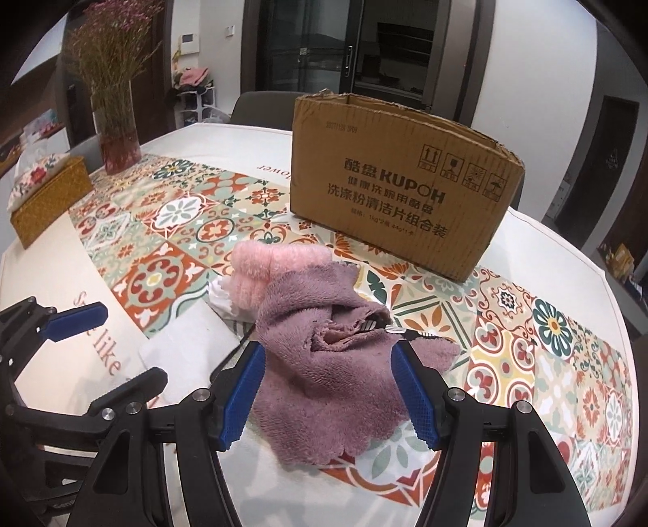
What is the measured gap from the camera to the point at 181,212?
0.310 meters

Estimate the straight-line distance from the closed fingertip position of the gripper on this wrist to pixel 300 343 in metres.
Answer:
0.017

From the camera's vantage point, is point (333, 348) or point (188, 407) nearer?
point (188, 407)

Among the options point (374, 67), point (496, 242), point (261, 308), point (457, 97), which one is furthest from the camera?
point (374, 67)

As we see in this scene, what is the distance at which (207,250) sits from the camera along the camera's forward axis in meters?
0.261

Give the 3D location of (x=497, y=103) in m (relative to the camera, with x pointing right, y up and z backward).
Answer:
(0.829, 0.859, -0.775)

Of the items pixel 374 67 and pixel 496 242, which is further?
pixel 374 67

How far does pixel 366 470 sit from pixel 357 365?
8.8 cm

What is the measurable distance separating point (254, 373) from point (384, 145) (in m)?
0.206

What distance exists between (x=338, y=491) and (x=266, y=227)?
28.1 centimetres

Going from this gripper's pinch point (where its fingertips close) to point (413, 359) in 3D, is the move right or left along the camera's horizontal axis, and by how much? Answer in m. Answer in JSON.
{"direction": "right", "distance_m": 0.035}

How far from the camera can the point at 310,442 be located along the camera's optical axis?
0.117 m

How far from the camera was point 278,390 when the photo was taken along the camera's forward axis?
0.468 ft

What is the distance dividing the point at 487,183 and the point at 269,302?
20.0 cm

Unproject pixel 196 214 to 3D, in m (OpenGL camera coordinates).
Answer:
(-0.185, 0.091, -0.309)

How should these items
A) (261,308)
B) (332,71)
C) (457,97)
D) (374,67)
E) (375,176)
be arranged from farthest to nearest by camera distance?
(374,67), (332,71), (457,97), (375,176), (261,308)

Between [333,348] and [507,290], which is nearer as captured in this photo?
[333,348]

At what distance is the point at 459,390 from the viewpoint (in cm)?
7.3

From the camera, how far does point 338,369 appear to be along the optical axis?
0.124 m

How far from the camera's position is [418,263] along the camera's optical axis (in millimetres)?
269

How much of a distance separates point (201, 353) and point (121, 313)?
11.3cm

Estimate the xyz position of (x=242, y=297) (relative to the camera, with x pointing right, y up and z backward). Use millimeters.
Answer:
(-61, -13, -170)

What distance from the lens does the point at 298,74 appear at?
124.3cm

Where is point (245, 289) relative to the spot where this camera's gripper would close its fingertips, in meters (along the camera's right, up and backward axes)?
(-0.059, 0.029, -0.039)

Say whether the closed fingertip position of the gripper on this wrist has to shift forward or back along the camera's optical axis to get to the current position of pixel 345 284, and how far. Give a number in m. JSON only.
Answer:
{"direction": "forward", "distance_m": 0.048}

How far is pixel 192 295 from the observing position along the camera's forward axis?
0.218m

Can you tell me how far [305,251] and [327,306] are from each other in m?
0.041
